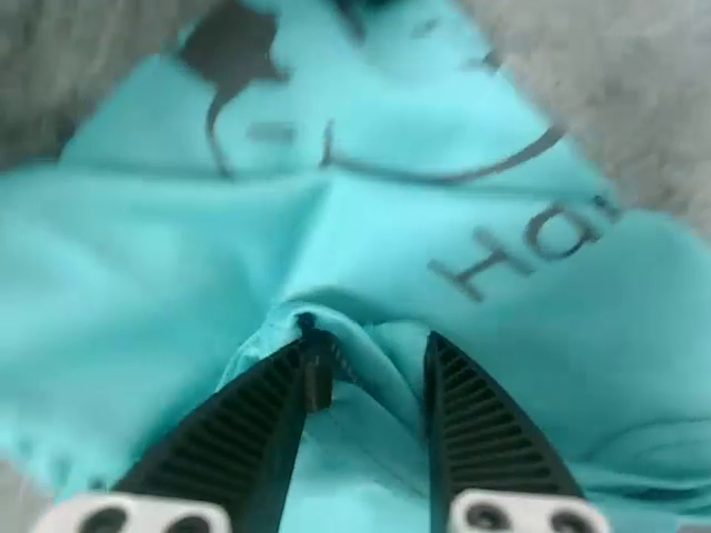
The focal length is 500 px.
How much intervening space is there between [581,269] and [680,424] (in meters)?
0.05

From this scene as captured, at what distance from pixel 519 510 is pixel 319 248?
77mm

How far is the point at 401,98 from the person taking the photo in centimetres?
12.3

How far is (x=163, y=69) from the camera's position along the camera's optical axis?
124 millimetres

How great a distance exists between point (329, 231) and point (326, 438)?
0.175 ft

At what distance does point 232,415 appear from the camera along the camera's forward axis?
0.10 metres

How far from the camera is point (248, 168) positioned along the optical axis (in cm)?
12.7

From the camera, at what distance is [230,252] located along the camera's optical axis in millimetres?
129

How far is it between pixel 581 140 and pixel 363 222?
0.06 m

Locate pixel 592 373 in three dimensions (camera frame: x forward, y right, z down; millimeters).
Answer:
(134, 60, 28)

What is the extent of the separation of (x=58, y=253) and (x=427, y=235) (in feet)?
0.30

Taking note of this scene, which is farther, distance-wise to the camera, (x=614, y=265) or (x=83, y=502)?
(x=614, y=265)

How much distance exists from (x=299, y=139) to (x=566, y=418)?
10.2cm

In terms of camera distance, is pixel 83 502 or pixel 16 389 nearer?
pixel 83 502

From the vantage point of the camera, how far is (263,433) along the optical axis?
9.4 centimetres

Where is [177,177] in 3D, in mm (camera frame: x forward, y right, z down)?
(126, -47, -23)

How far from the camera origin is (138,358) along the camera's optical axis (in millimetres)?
131

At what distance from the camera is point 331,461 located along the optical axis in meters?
0.13

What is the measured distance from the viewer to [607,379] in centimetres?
13.4

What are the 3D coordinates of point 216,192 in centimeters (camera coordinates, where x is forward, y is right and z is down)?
(12.6, -3.8, -1.9)

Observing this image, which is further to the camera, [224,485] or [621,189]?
[621,189]
